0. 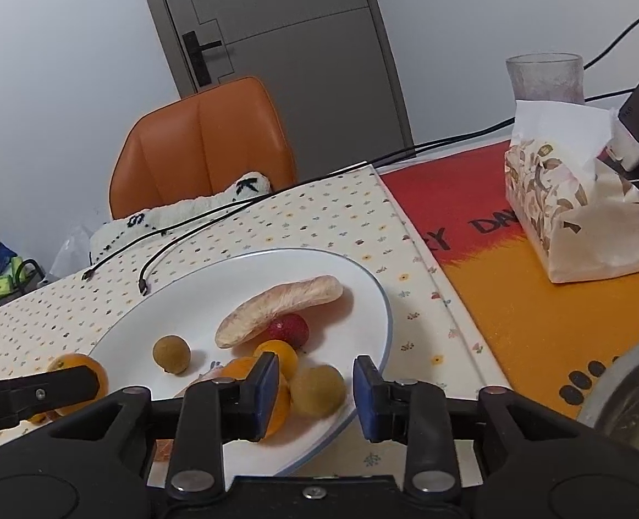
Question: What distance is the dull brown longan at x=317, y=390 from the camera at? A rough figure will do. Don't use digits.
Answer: nineteen centimetres

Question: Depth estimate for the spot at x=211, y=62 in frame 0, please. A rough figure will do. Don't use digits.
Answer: one hundred forty-nine centimetres

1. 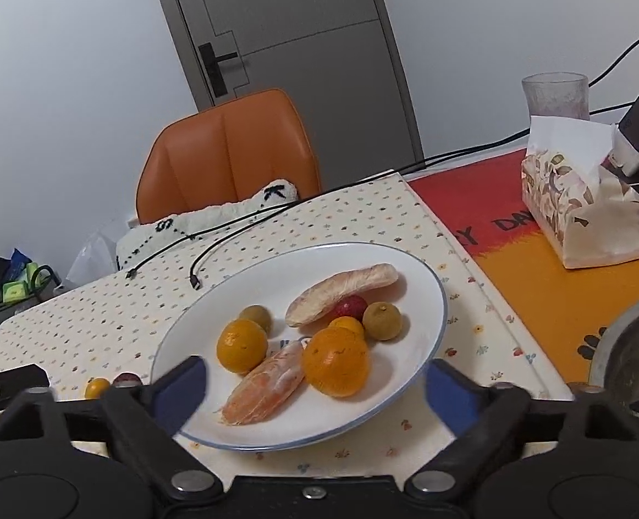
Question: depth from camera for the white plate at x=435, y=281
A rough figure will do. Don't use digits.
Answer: twenty-six centimetres

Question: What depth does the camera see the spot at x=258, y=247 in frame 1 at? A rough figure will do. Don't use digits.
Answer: fifty centimetres

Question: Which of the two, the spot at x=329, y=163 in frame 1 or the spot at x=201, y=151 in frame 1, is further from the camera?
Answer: the spot at x=329, y=163 in frame 1

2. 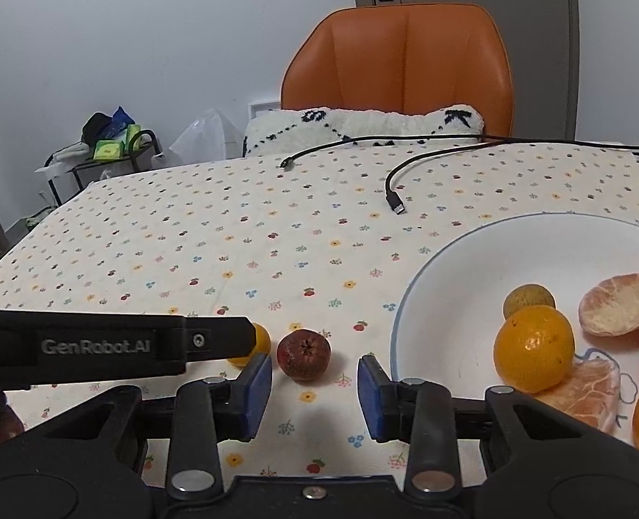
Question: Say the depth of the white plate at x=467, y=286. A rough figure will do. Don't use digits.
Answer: twenty-one centimetres

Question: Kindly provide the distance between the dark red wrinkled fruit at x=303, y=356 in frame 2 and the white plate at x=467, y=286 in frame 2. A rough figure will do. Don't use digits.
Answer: nine centimetres

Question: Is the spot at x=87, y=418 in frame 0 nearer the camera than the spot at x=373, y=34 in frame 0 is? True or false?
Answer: true

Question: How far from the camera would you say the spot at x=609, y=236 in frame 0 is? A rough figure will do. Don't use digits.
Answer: twenty-two centimetres

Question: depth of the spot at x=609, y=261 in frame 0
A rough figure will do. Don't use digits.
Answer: twenty-two centimetres

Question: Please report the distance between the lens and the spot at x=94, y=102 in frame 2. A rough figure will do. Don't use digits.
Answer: one hundred seventy-four centimetres

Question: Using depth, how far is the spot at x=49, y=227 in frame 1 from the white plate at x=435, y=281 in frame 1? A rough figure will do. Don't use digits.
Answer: two hundred one centimetres

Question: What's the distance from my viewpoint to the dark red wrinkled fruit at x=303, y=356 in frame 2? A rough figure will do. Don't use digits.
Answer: twenty centimetres

